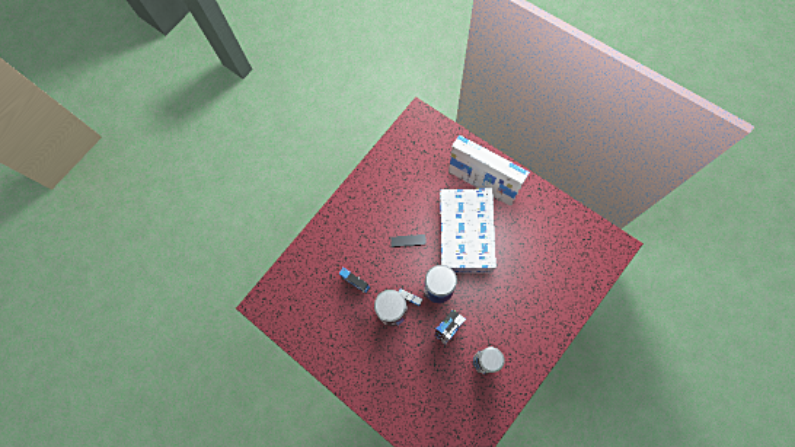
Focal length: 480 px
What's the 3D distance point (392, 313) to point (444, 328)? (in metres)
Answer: Approx. 0.13 m
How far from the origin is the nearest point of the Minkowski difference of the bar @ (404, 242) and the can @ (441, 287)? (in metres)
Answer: Approx. 0.08 m
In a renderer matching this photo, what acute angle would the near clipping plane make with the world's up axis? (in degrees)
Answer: Approx. 71 degrees
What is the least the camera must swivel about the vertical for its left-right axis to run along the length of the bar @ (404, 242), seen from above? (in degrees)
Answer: Approx. 4 degrees
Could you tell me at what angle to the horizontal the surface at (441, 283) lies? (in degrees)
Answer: Approx. 0 degrees
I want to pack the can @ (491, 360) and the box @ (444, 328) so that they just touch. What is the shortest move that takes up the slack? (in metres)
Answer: Approx. 0.07 m
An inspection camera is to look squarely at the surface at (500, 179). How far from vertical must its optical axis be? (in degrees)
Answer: Approx. 89 degrees
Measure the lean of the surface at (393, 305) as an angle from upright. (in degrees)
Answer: Approx. 90 degrees
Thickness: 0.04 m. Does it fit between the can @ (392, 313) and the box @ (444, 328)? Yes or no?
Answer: Yes
